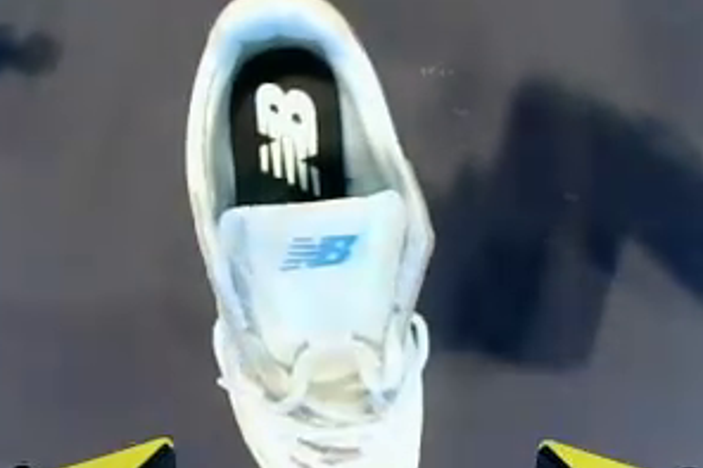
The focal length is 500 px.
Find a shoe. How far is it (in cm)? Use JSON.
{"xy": [307, 302], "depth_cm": 18.5}
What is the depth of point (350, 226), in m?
0.169
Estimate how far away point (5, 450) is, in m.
0.278
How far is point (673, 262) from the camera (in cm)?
31.8
